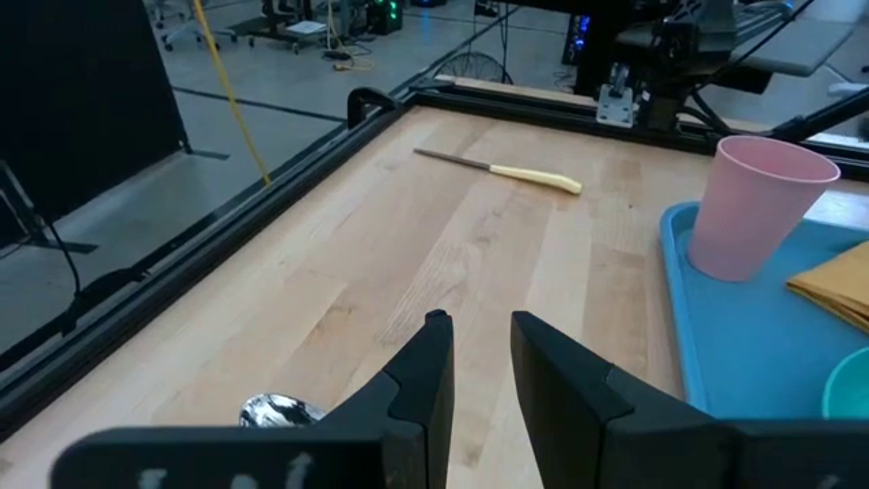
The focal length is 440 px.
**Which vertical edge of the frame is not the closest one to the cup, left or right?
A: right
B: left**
B

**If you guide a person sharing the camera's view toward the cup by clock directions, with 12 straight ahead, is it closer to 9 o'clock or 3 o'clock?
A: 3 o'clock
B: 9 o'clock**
A

